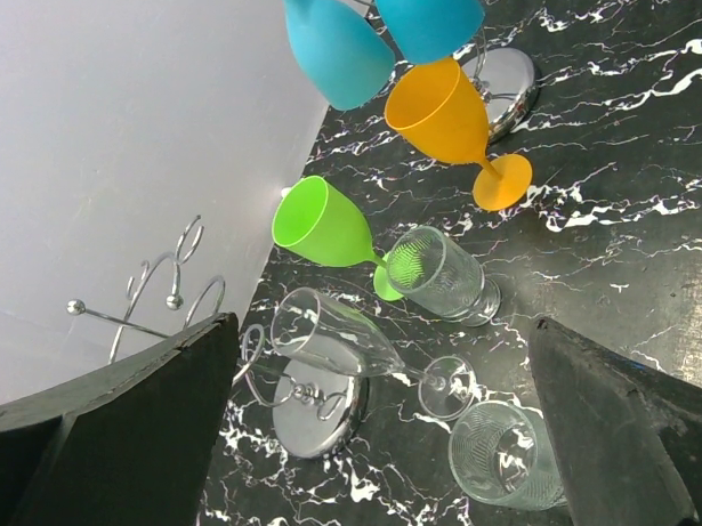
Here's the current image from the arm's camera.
Q: The point at (258, 475) or the point at (679, 484), farther from camera?
A: The point at (258, 475).
Q: what depth is the point at (312, 147) at
(Unit: cm)
A: 91.0 cm.
Q: Camera-to-point at (211, 193) range? (Unit: cm)
A: 78.9 cm.
Q: Depth check: which is nearer the camera, the point at (664, 453) or the point at (430, 81)?
A: The point at (664, 453).
